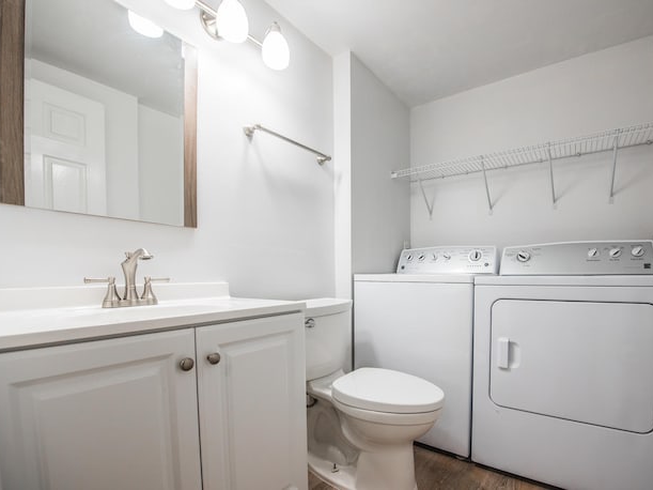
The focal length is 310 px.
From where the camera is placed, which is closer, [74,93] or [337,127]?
[74,93]

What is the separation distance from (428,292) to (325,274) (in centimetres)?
63

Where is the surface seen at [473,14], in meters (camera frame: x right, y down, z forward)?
(0.80, -1.24, 1.68)

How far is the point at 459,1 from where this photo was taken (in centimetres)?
159

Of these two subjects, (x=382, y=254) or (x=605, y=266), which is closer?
(x=605, y=266)

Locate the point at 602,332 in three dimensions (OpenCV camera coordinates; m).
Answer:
(1.19, 0.38, 1.34)

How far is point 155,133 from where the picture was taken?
123cm

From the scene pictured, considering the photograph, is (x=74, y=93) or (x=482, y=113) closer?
(x=74, y=93)

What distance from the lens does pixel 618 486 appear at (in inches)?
50.9

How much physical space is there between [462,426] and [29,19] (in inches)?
93.3

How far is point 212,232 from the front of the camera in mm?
1390

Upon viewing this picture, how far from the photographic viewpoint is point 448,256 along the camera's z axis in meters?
2.12

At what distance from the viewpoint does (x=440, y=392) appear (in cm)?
129

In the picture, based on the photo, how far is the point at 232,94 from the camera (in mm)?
1488

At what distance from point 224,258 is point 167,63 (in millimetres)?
823

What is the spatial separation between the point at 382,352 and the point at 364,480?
682 mm

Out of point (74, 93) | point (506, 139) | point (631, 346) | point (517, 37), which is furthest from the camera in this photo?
point (506, 139)

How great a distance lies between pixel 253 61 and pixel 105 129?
0.82m

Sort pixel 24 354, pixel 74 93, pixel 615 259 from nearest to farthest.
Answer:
pixel 24 354
pixel 74 93
pixel 615 259

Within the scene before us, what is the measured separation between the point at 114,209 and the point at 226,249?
46 cm

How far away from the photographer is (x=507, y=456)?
151 cm

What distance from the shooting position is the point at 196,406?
31.7 inches

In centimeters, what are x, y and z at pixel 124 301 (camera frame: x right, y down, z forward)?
(-67, 19, 106)
